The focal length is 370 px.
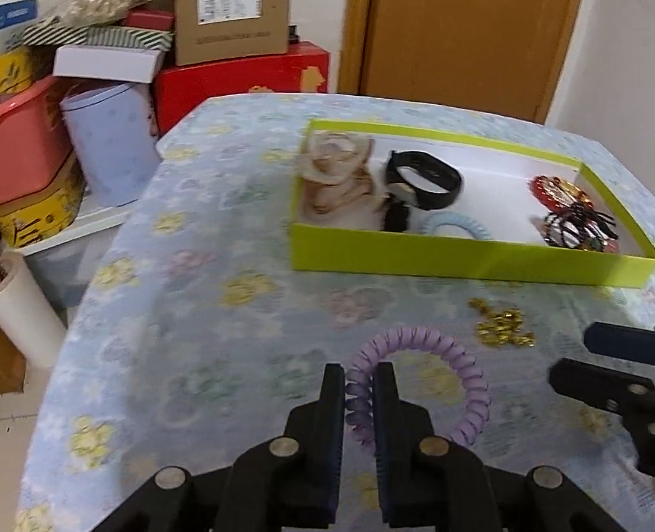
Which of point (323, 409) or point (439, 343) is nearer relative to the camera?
point (323, 409)

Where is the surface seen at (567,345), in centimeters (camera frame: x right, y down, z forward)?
(14.1, 4.7, 18.2)

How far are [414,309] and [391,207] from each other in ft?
0.24

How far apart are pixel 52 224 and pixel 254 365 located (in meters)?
0.70

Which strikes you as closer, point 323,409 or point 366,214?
point 323,409

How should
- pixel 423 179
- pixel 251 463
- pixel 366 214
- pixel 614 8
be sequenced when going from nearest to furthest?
pixel 251 463 → pixel 366 214 → pixel 423 179 → pixel 614 8

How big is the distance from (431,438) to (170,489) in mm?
60

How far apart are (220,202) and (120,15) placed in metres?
0.56

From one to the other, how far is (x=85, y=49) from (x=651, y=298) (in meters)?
0.86

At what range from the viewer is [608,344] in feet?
0.52

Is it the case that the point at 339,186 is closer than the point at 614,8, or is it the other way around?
the point at 339,186

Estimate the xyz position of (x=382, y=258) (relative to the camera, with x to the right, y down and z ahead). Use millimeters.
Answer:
(31, -4, 206)

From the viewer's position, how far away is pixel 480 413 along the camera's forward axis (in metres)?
0.12

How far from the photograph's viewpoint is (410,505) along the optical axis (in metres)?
0.06

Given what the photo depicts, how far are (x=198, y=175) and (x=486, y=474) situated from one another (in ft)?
0.96

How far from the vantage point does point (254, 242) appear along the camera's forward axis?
0.762ft

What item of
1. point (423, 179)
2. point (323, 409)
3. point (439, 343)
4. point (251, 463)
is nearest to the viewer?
point (251, 463)

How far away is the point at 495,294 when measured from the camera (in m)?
0.21

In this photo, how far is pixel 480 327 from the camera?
191 millimetres

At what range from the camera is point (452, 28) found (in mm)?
891

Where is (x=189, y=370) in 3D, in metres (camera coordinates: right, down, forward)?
(-0.067, 0.050, 0.165)

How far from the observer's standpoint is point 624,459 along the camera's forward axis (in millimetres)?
127

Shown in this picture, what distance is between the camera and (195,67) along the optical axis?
0.66 meters
